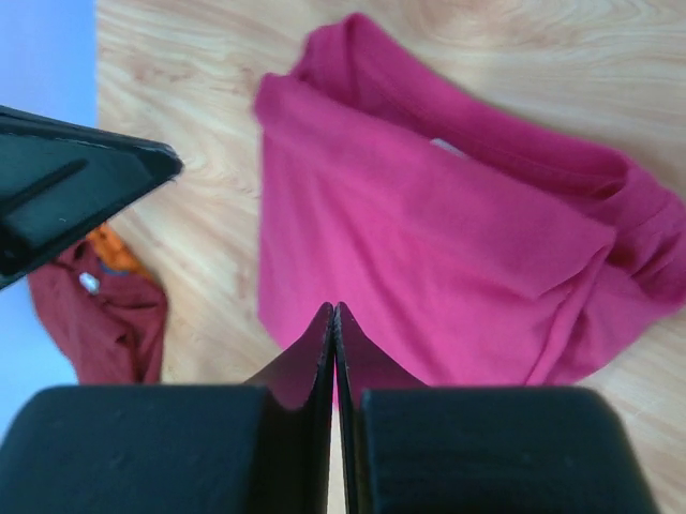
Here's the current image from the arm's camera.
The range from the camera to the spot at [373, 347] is 98 mm.
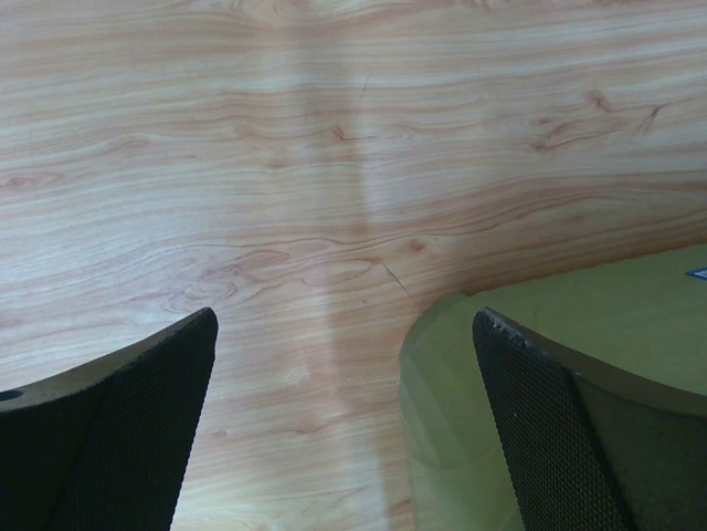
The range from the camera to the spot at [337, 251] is 263 mm.
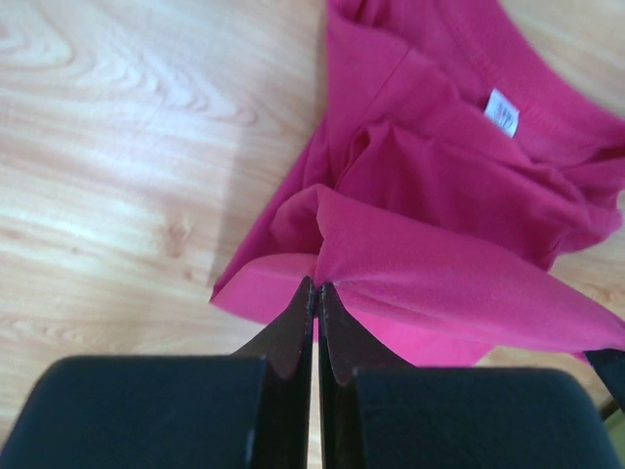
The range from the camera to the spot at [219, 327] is 310 mm.
